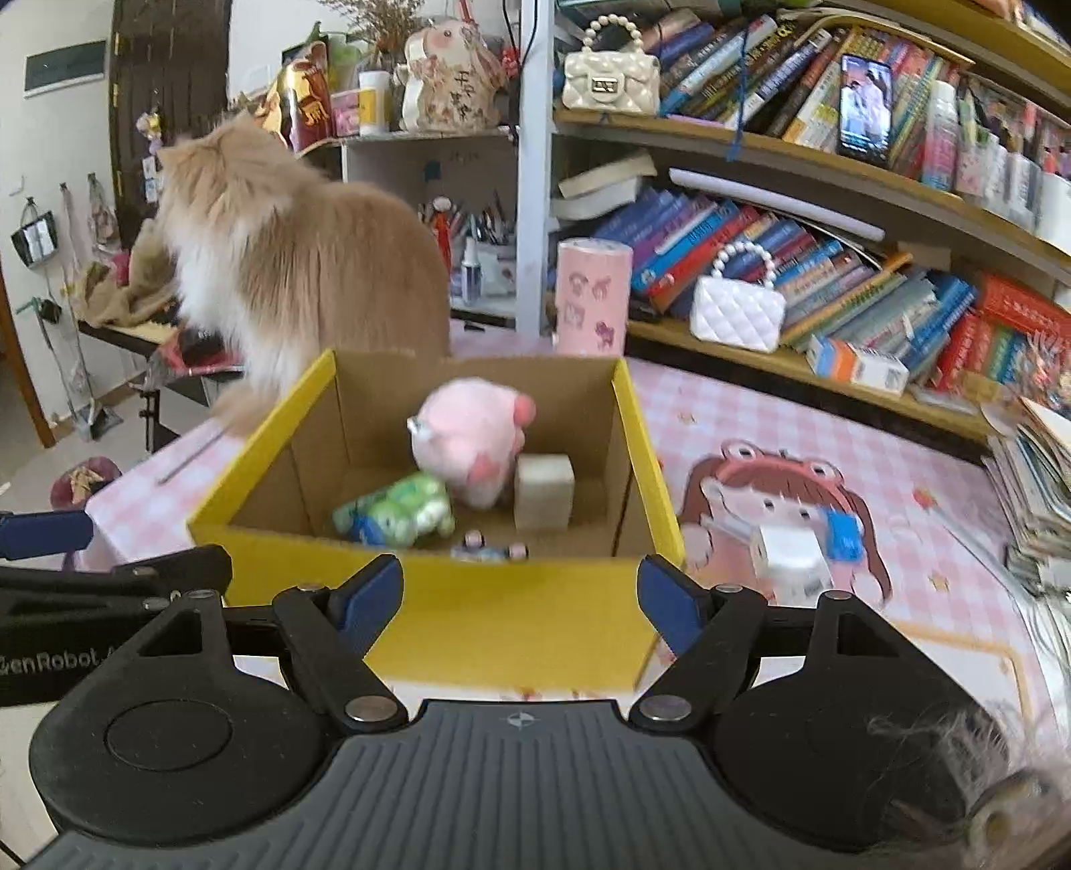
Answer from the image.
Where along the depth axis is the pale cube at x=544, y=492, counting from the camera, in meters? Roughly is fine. The pale cube at x=544, y=492 sits about 0.36 meters away.
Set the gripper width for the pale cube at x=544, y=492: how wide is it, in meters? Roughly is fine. roughly 0.04 meters
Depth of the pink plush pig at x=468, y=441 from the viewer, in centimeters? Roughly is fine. 33 centimeters from the camera.
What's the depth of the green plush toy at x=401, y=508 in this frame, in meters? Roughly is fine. Roughly 0.34 meters from the viewpoint.
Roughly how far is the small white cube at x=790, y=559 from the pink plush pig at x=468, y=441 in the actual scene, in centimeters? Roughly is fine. Roughly 25 centimeters in a straight line.
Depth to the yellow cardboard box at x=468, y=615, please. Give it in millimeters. 222 millimeters or so.
